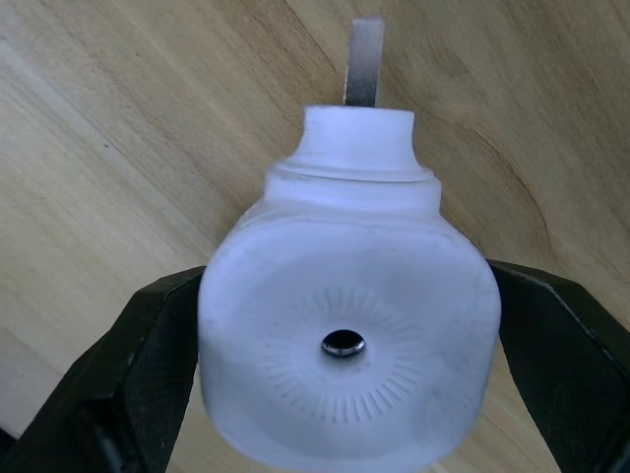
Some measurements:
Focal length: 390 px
From where the picture was taken, the heater at x=350, y=340 is about 79 mm away.
The spot at x=221, y=403 lies at roughly 76 mm from the camera.
In camera coordinates, the spot at x=71, y=35 has a depth of 89 mm.
